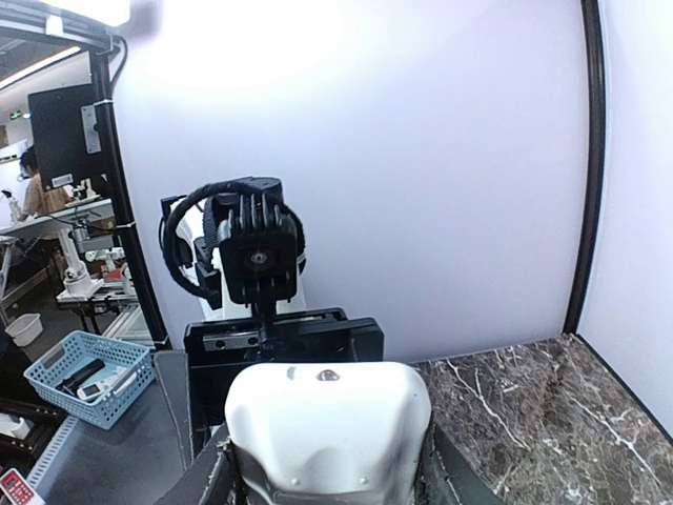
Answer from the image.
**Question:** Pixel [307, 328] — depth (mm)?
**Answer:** 200

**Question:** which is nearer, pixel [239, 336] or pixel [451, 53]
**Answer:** pixel [239, 336]

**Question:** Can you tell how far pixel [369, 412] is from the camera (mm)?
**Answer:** 75

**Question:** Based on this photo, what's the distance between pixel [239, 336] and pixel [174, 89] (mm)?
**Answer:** 560

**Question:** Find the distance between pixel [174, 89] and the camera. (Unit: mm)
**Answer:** 575

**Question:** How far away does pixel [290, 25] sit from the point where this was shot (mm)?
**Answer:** 543

